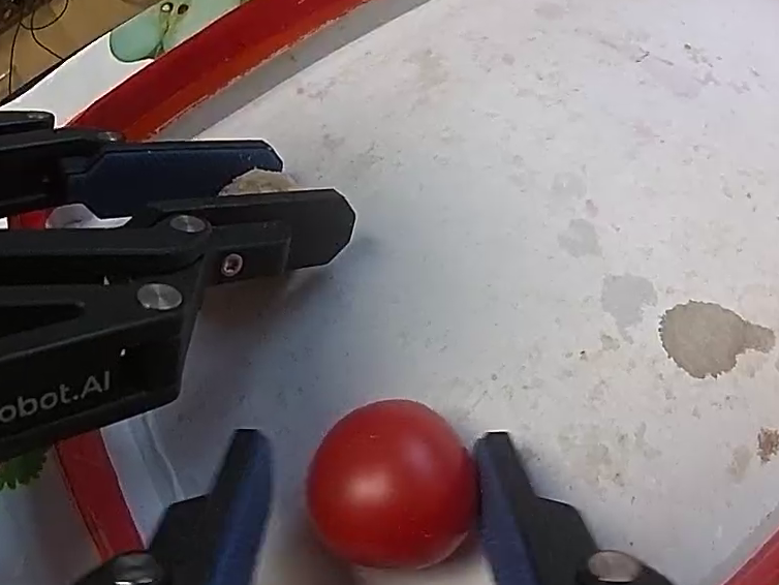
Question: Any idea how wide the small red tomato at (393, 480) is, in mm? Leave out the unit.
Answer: 30

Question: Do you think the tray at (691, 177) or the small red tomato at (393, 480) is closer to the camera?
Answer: small red tomato

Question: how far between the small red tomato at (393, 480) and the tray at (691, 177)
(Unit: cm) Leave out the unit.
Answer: 11.5

